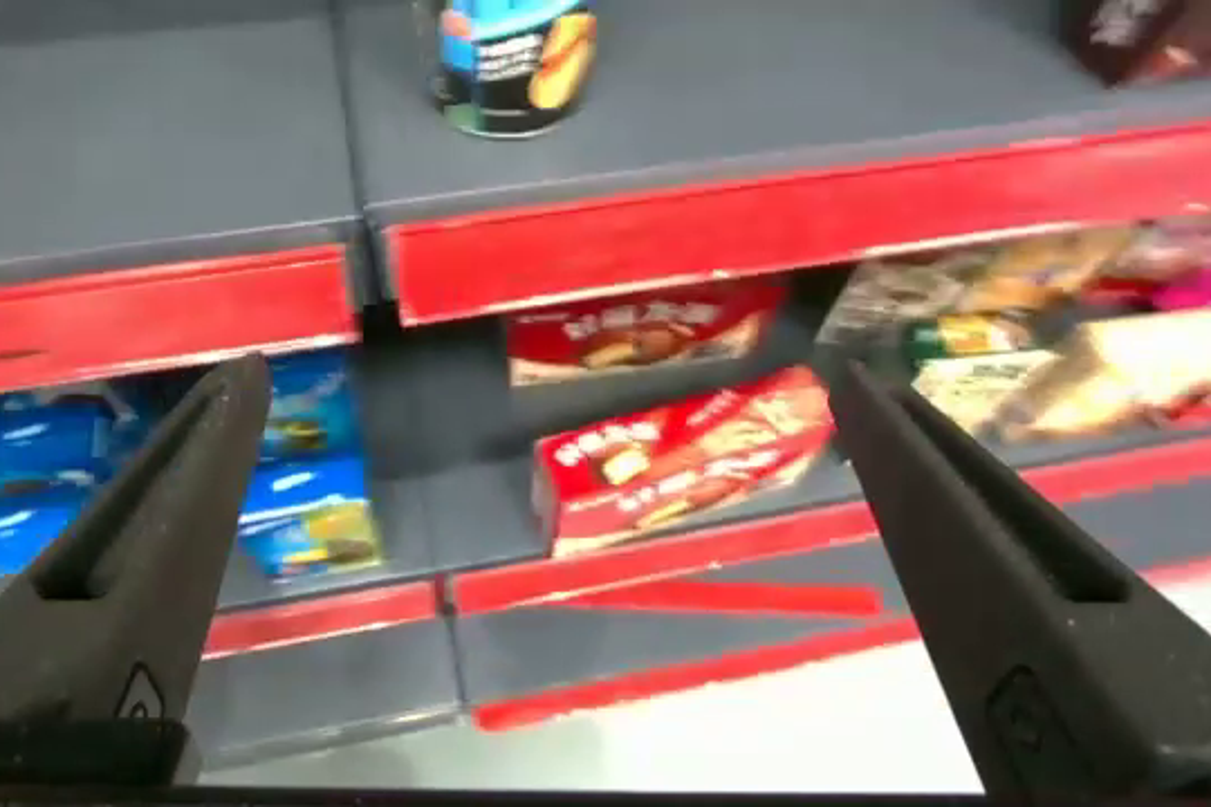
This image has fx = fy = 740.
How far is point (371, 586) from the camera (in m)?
0.653
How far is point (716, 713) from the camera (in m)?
1.124
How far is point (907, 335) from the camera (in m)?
0.594
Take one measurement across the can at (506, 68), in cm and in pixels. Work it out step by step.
Actual size ~ 6.5 cm
Endpoints: (429, 68), (590, 68)
Size in the image = 590 - 429 = 161 px
